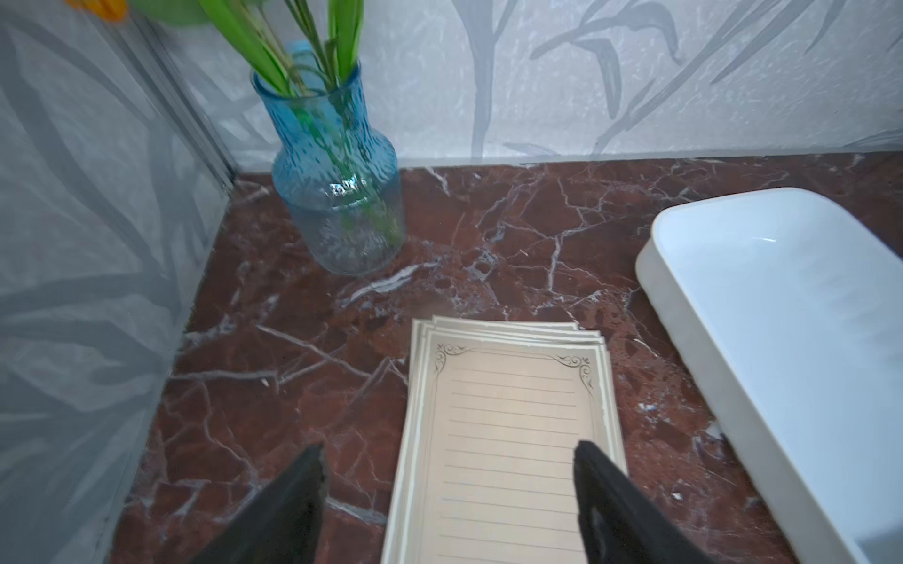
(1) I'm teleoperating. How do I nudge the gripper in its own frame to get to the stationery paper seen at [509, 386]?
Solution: 2.4 inches to the right, 5.8 inches down, 7.1 inches forward.
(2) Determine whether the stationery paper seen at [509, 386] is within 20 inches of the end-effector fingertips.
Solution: Yes.
